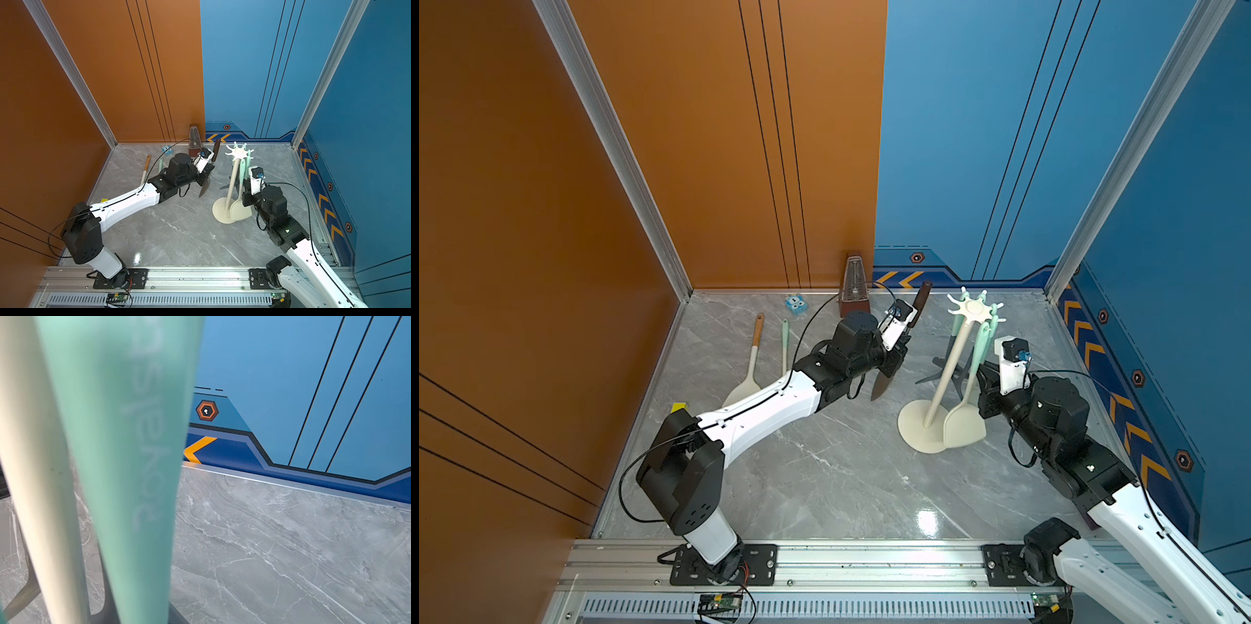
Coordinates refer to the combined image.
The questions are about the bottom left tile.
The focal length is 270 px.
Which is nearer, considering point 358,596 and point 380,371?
point 358,596

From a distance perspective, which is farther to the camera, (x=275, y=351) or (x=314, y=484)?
(x=314, y=484)

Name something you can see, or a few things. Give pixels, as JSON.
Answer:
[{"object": "mint handle", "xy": [139, 458]}]

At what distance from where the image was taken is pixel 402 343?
49.9 cm

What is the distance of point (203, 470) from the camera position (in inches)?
24.36

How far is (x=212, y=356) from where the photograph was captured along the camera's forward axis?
0.534 metres

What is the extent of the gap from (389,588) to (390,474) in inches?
9.60

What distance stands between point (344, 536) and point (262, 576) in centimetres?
18.3

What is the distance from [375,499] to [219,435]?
33.2 cm

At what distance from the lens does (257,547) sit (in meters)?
0.478

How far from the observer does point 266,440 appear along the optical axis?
0.617 metres

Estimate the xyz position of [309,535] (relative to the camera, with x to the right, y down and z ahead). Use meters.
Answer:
(0.172, 0.108, 0.516)

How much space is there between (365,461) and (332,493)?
3.25 inches

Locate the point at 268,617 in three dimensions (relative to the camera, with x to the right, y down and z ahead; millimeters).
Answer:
(82, 189, 388)

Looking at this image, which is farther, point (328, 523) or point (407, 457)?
point (407, 457)

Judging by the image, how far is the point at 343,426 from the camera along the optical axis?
58.2 centimetres

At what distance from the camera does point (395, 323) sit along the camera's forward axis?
48.5 cm

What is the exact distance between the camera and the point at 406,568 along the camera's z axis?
1.623ft
